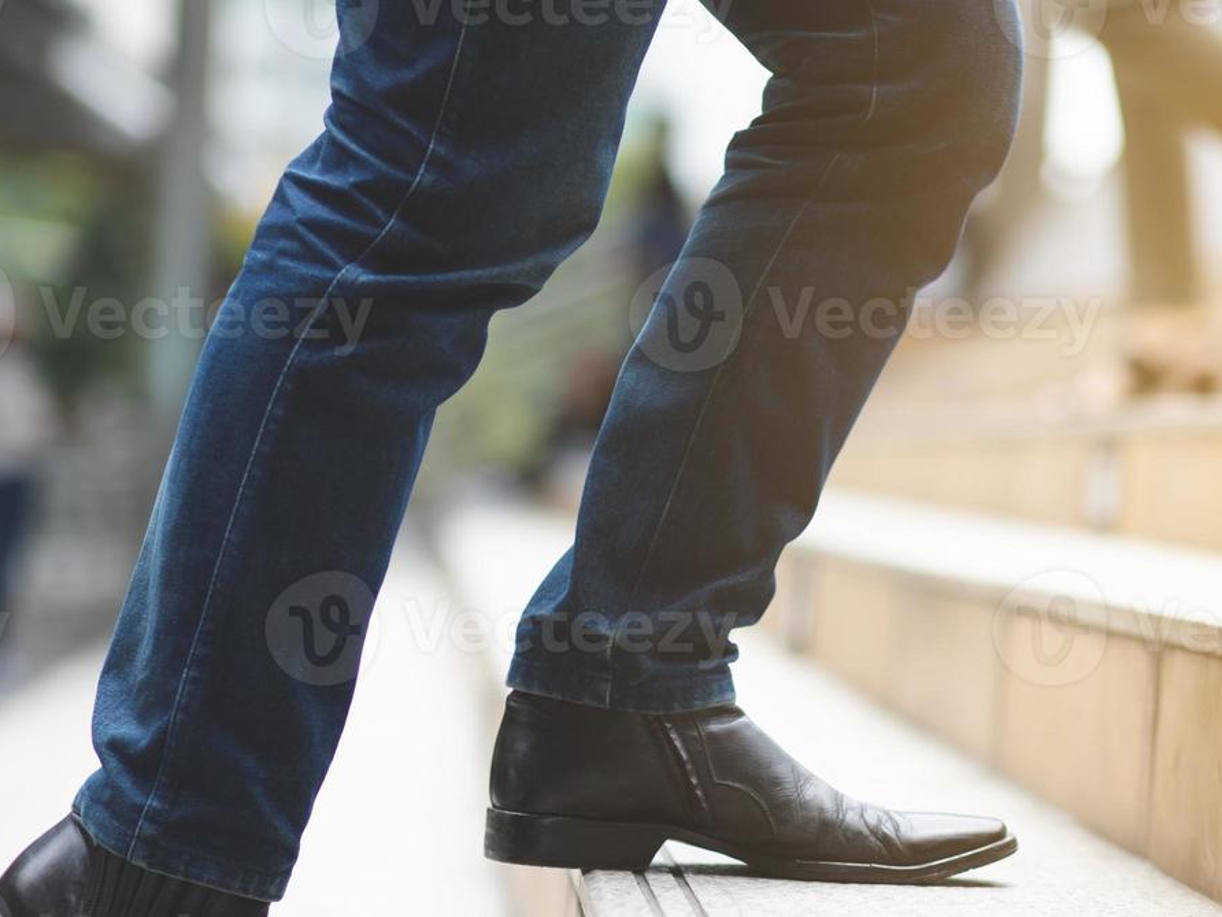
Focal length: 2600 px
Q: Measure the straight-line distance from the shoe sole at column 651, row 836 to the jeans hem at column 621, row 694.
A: 9 centimetres
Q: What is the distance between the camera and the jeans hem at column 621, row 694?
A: 146 centimetres
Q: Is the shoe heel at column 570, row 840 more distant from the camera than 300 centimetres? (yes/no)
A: no
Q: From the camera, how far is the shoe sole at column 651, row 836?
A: 148 centimetres
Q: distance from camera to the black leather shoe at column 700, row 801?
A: 147 centimetres
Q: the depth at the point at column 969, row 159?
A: 148 centimetres
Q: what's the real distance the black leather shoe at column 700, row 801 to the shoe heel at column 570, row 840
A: 8 centimetres
